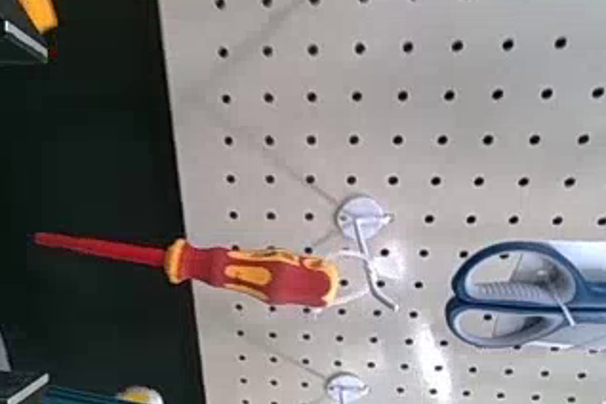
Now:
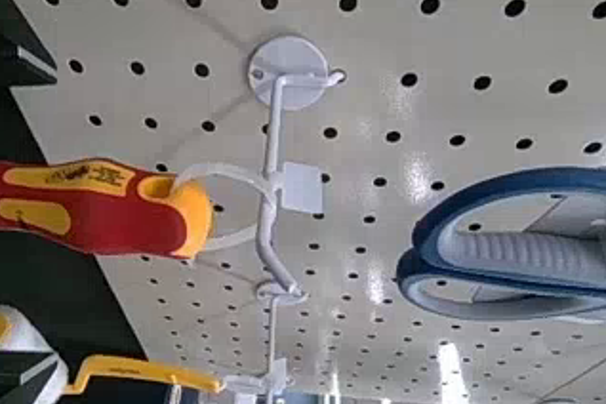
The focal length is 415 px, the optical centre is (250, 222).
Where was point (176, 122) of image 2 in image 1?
[288, 248]
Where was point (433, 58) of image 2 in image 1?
[441, 207]
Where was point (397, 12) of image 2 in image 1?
[419, 184]
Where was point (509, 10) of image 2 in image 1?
[476, 183]
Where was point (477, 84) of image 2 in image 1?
[468, 221]
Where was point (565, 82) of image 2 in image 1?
[517, 217]
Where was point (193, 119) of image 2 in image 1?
[299, 245]
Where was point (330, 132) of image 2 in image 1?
[385, 251]
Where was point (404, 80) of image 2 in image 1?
[426, 219]
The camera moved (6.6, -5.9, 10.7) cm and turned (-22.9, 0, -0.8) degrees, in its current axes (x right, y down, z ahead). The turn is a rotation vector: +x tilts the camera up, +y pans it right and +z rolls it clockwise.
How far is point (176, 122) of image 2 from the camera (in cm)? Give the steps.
In image 1: (288, 248)
Lens distortion: small
With the camera's turn undone = (288, 248) rotated by (22.9, 0, 0.8) degrees = (291, 77)
Shift in x = 291 - 176 = 115 px
Pixels from centre = 291 - 250 = 41 px
Depth = (focal length × move right - pixels from centre × move ahead) / shift = (415 × 6.6 - 41 × 10.7) / 115 = (2739 - 438.7) / 115 = 2300.3 / 115 = 20.0 cm
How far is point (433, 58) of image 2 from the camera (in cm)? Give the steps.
In image 1: (441, 207)
Lens distortion: small
With the camera's turn undone = (441, 207) rotated by (22.9, 0, 0.8) degrees = (462, 32)
Shift in x = 462 - 433 = 29 px
Pixels from centre = 462 - 250 = 212 px
Depth = (focal length × move right - pixels from centre × move ahead) / shift = (415 × 6.6 - 212 × 10.7) / 29 = (2739 - 2268.4) / 29 = 470.6 / 29 = 16.2 cm
